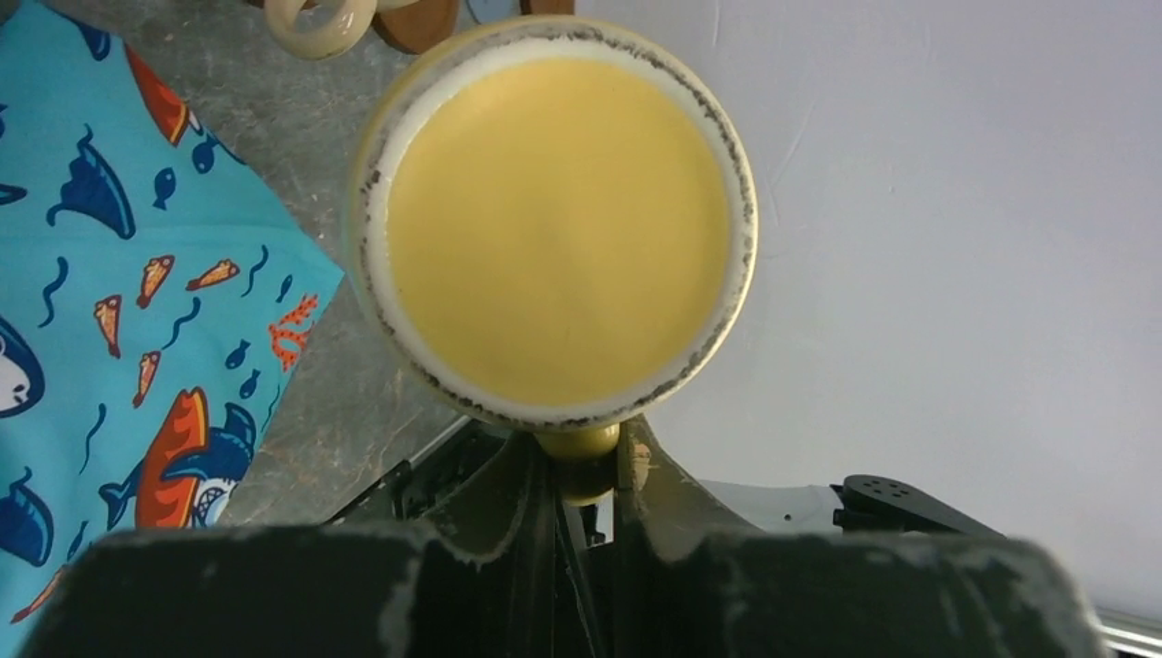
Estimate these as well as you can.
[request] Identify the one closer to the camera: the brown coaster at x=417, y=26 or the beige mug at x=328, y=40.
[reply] The beige mug
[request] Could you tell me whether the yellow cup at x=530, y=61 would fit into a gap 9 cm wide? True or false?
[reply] True
